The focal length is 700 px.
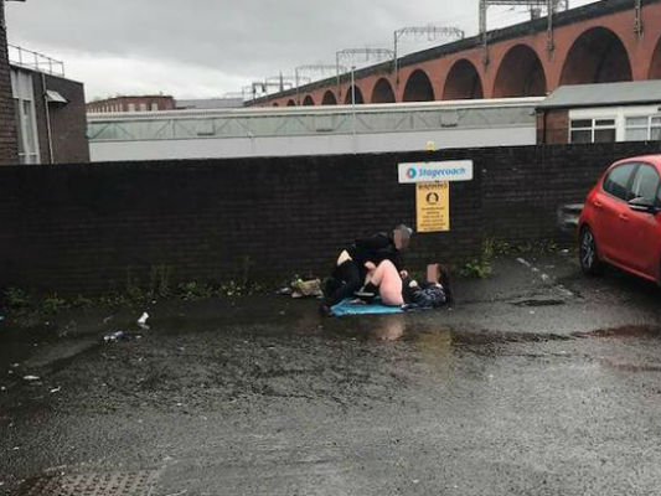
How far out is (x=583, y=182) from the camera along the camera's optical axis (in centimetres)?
1128

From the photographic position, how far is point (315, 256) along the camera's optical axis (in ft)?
30.6

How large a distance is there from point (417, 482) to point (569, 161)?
28.5 ft

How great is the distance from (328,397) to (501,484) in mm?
1745

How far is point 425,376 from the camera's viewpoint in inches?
218

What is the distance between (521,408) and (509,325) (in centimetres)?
237

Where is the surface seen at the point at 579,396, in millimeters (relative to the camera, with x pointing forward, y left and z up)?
(4938, -1763, -1048)

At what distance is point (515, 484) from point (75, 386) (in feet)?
12.0

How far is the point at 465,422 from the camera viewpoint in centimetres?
455

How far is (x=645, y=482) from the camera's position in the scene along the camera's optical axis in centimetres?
361

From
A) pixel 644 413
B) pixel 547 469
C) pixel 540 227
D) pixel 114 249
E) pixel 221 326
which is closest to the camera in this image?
pixel 547 469

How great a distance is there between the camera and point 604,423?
14.5 ft

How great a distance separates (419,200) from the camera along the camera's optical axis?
9.32 meters

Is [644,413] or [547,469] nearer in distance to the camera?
[547,469]

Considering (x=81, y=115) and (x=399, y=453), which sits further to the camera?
(x=81, y=115)

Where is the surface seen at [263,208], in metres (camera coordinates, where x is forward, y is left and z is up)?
(9.21, 0.87, 0.51)

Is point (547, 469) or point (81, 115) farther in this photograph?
point (81, 115)

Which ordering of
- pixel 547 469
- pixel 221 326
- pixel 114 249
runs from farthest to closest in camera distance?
pixel 114 249 → pixel 221 326 → pixel 547 469

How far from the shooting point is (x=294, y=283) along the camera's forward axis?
891cm

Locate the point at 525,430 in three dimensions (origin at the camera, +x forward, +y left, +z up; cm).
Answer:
(437, -122, -114)

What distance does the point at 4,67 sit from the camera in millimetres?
9197

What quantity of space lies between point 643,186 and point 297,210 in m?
4.21

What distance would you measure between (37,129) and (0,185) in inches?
412
